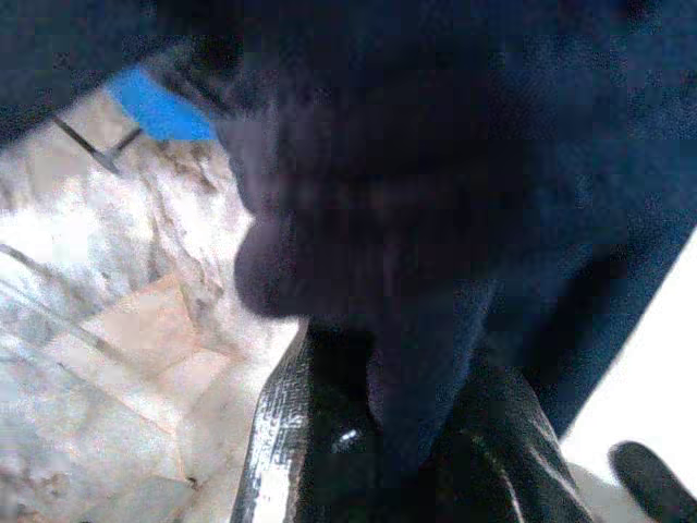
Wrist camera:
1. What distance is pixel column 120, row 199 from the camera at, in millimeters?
about 1061 mm
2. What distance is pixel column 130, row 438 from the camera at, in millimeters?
about 822 mm
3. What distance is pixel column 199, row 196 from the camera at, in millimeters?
about 1018 mm
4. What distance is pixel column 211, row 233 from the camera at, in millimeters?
about 969 mm
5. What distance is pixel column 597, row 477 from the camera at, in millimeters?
about 672 mm
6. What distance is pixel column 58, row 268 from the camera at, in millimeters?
about 1008 mm
